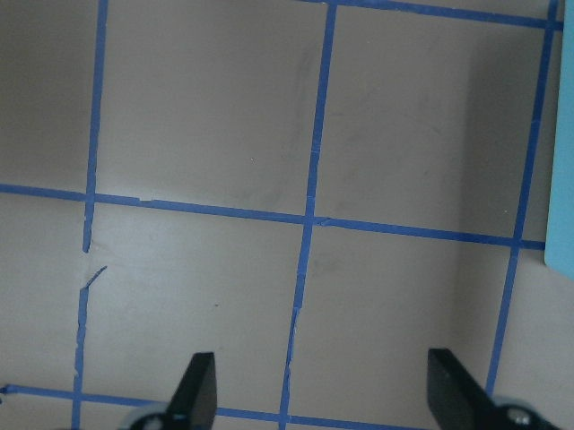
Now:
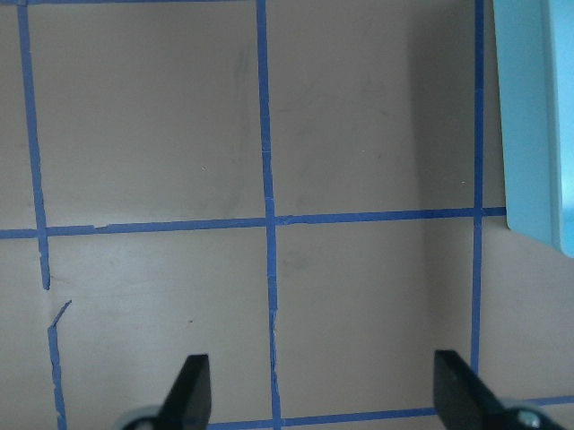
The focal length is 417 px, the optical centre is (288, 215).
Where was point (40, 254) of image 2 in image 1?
[85, 218]
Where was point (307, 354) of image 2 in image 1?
[323, 356]
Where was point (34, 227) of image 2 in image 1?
[83, 191]
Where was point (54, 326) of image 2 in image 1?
[86, 288]
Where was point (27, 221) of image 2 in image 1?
[78, 185]
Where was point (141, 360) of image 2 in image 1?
[163, 335]
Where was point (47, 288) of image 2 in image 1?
[86, 251]
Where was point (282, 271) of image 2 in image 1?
[312, 271]
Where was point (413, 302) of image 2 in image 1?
[437, 322]
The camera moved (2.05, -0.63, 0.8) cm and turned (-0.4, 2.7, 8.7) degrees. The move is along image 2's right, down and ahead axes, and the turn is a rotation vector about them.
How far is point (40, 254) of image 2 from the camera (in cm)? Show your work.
Match in image 1: (85, 218)
Lens distortion: small
Without the rotation = (85, 218) rotated by (0.4, -2.7, -8.7) degrees = (63, 248)
Shift in x = 63 - 40 = 23 px
Pixels from centre = 63 - 288 = -225 px
Depth = (focal length * move right - pixels from centre * move ahead) / shift = (417 * 2.05 - (-225) * 0.8) / 23 = (854.85 - (-180)) / 23 = 1034.85 / 23 = 45.0 cm
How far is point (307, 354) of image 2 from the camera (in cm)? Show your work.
Match in image 1: (323, 356)
Lens distortion: small
Without the rotation = (323, 356) rotated by (0.4, -2.7, -8.7) degrees = (324, 347)
Shift in x = 324 - 307 = 17 px
Pixels from centre = 324 - 288 = 36 px
Depth = (focal length * move right - pixels from centre * move ahead) / shift = (417 * 2.05 - 36 * 0.8) / 17 = (854.85 - 28.8) / 17 = 826.05 / 17 = 48.6 cm
